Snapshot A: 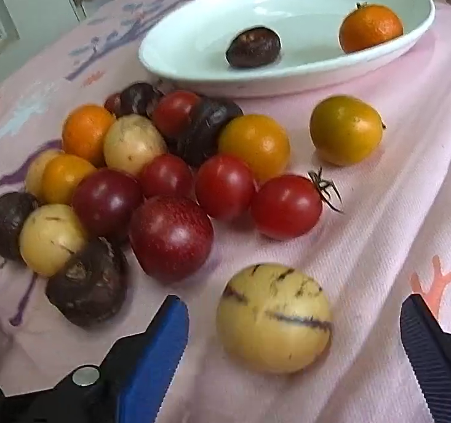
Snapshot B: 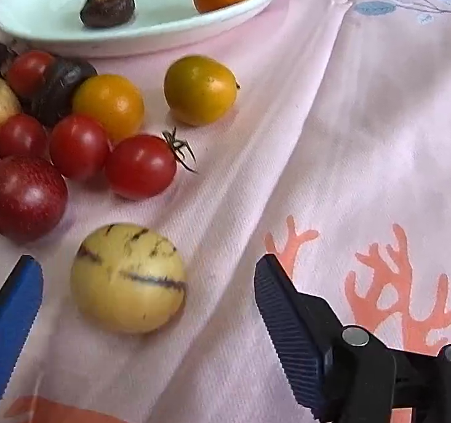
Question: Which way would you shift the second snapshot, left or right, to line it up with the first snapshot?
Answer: right

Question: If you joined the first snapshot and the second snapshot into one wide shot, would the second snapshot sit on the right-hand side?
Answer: yes

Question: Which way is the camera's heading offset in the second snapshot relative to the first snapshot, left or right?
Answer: right

